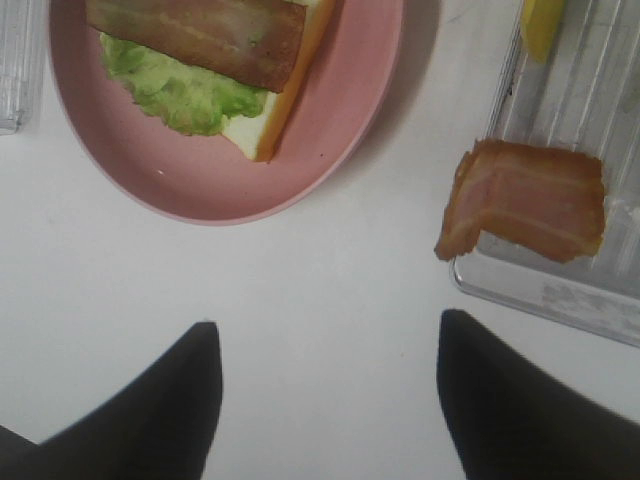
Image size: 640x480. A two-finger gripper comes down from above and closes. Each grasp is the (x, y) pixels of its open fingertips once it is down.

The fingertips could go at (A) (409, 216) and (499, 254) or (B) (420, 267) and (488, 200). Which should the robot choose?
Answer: A

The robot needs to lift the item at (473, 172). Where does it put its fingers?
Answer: [[424, 191], [516, 208]]

